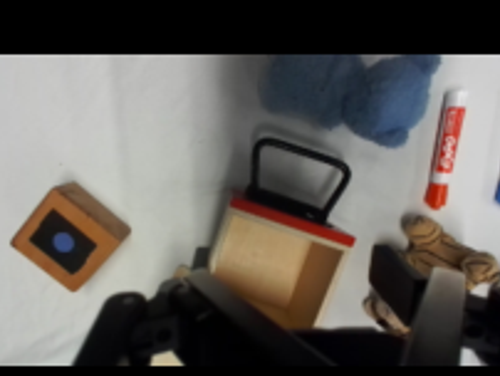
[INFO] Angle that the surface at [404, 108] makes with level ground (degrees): 21°
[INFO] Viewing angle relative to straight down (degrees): 9°
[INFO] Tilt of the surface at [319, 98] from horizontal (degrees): 26°
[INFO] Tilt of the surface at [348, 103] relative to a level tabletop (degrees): 68°
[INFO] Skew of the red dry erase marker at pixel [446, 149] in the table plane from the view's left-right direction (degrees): 88°
